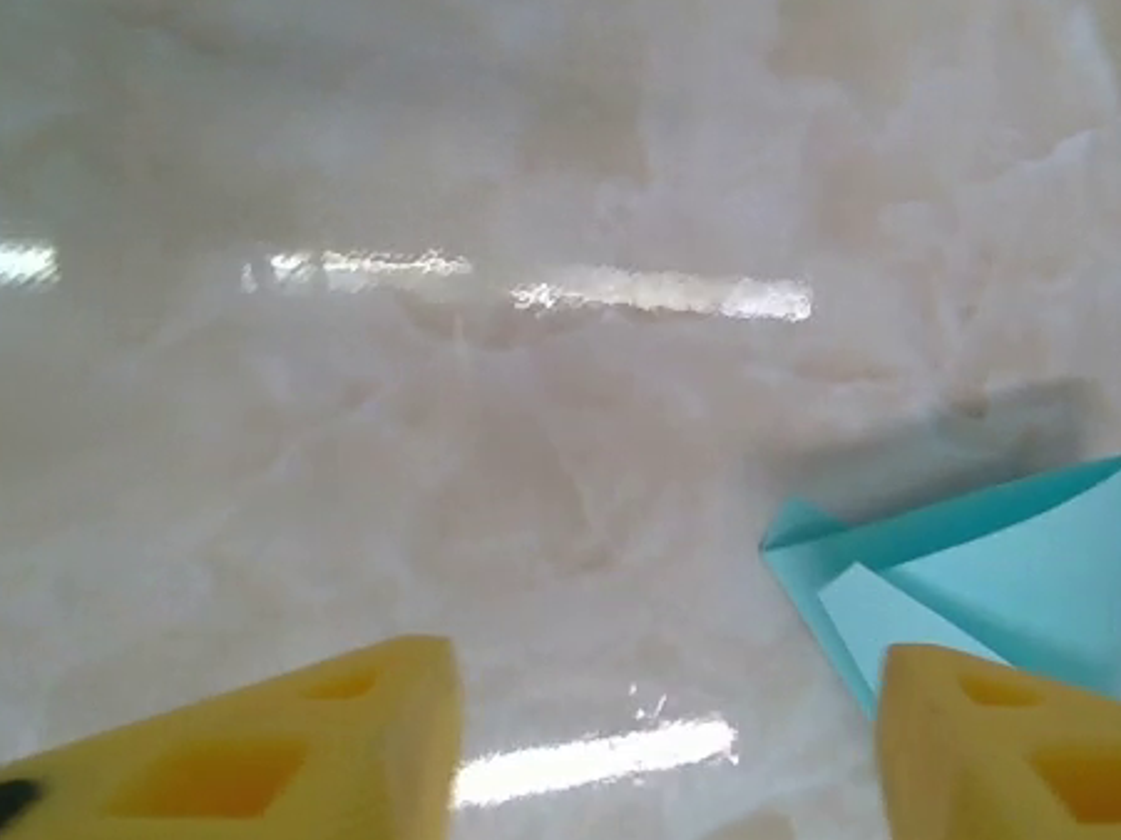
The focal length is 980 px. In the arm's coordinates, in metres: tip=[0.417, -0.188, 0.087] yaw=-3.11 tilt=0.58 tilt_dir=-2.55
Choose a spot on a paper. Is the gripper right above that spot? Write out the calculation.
Paper: pixel (1012, 572)
Going straight down, the gripper lands at: (450, 484)
Gap right in the image ≈ 0.094 m
Gap up in the image ≈ -0.023 m
Image right, in the arm's axes = (cos(yaw), sin(yaw)) = (cos(-3.11), sin(-3.11)) = (-1.000, -0.032)
Image up, in the arm's axes = (-sin(yaw), cos(yaw)) = (0.032, -1.000)
Move = gap right × image right + gap up × image up = 0.094 × (-1.000, -0.032) + (-0.023) × (0.032, -1.000) = (-0.095, 0.020) m
Goal = tip + move = (0.417, -0.188) + (-0.095, 0.020) = (0.322, -0.168) m
Distance to move = √((-0.095)² + 0.020²) = 0.097 m
Lined up (within 0.02 m)? 0.097 ≥ 0.02, so no
